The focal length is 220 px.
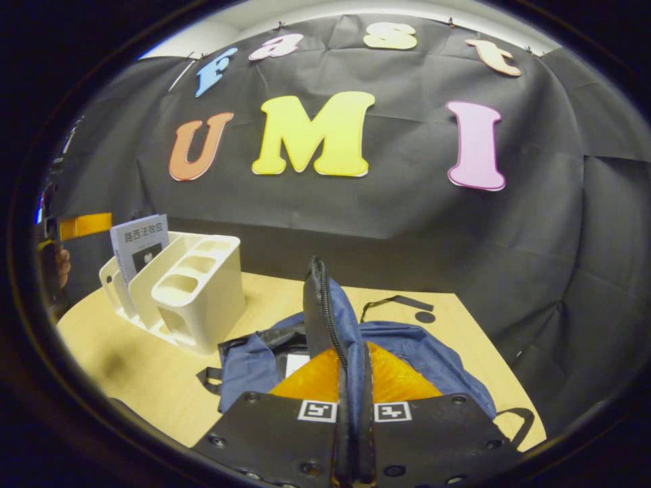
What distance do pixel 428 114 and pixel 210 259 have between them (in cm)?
68.3

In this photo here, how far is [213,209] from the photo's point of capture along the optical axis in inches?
28.43

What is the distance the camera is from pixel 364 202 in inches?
23.11

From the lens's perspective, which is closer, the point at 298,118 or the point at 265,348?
the point at 265,348

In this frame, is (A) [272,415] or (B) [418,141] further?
(B) [418,141]

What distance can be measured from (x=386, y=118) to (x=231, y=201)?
22.07 inches

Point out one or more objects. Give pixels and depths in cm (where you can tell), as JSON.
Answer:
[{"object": "cream bookshelf", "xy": [208, 298], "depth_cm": 33.1}, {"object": "table", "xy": [127, 366]}, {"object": "blue schoolbag", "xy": [425, 359], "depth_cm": 29.2}]

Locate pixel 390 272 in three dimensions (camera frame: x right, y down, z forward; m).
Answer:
(0.189, 0.093, 0.626)

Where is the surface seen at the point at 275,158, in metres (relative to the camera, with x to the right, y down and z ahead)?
(-0.159, -0.303, 0.636)

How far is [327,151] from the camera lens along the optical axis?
1.935ft

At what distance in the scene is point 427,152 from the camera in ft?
1.643

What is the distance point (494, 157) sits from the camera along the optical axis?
0.424 m

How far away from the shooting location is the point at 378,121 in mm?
526

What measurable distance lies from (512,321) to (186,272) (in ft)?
3.125

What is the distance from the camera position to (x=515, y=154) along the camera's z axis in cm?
40.3

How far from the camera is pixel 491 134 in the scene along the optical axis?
0.407 m

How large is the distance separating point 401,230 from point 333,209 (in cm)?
19.6

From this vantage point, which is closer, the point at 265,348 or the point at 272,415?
the point at 272,415
